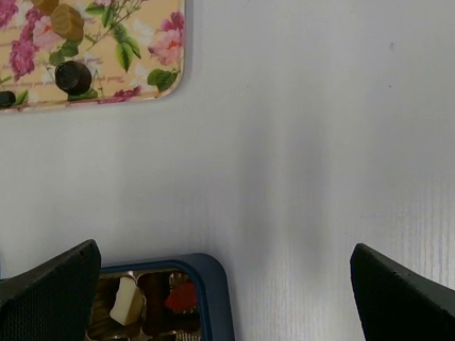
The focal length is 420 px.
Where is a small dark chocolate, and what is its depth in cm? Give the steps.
Pixel: (72, 75)
Endpoints: (55, 78), (90, 78)
Span in pixels = 90 - 55 = 35 px
Physical span ≈ 2.7 cm
Depth = focal length · physical span / span in pixels = 420 · 2.7 / 35 = 32.4 cm
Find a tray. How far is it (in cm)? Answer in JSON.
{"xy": [1, 39], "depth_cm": 37.2}
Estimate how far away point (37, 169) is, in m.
0.362
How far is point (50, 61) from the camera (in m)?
0.358
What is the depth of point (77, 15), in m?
0.344
